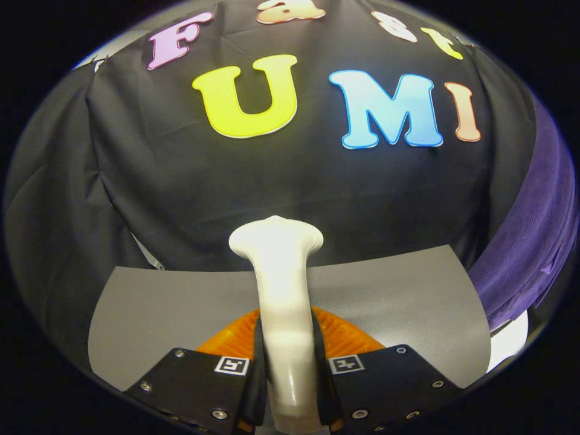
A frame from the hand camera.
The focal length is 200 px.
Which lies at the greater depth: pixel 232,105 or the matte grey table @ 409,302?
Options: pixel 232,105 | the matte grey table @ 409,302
pixel 232,105
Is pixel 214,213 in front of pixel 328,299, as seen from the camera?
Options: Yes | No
No
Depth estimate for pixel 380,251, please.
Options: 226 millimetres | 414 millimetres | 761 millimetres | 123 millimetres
761 millimetres
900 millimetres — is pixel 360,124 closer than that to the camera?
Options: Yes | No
Yes
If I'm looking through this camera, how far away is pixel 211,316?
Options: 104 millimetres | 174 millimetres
174 millimetres
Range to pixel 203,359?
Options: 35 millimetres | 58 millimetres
58 millimetres
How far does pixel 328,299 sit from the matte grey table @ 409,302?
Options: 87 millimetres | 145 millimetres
87 millimetres
